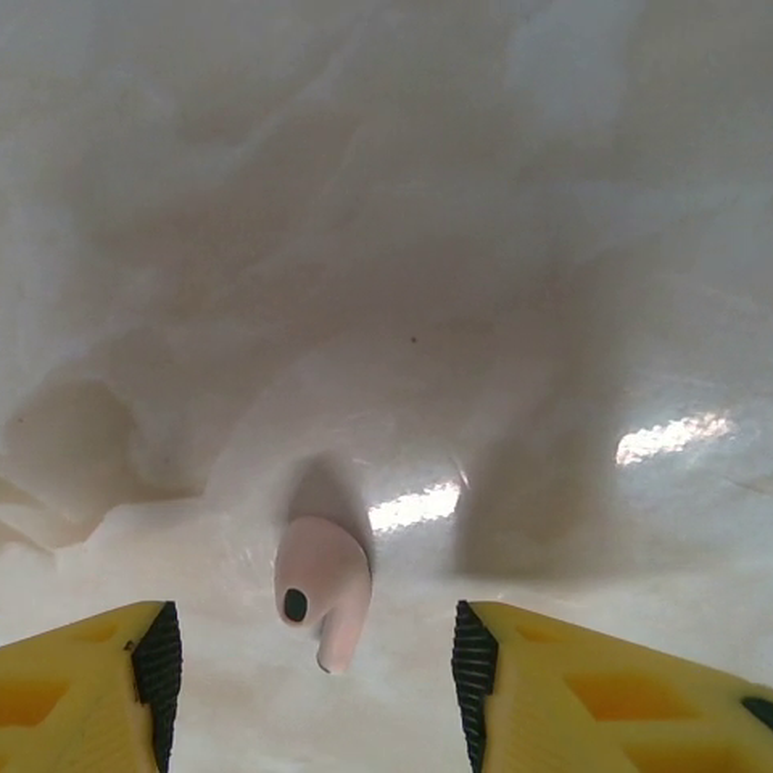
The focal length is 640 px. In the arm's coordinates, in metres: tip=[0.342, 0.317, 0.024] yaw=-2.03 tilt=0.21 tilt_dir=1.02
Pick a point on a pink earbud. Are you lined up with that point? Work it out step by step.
Pink earbud: pixel (324, 590)
Going straight down, the gripper lands at: (323, 613)
Offset right in the picture ≈ 0.001 m
Offset up in the picture ≈ 0.007 m
Picture right, in the arm's axes = (cos(yaw), sin(yaw)) = (cos(-2.03), sin(-2.03)) = (-0.443, -0.896)
Picture up, in the arm's axes = (-sin(yaw), cos(yaw)) = (0.896, -0.443)
Move = offset right × picture right + offset up × picture up = 0.001 × (-0.443, -0.896) + 0.007 × (0.896, -0.443) = (0.006, -0.004) m
Target = tip + move = (0.342, 0.317) + (0.006, -0.004) = (0.348, 0.313) m
Length of the move = √(0.006² + (-0.004)²) = 0.007 m
Lined up (within 0.02 m)? 0.007 < 0.02, so yes
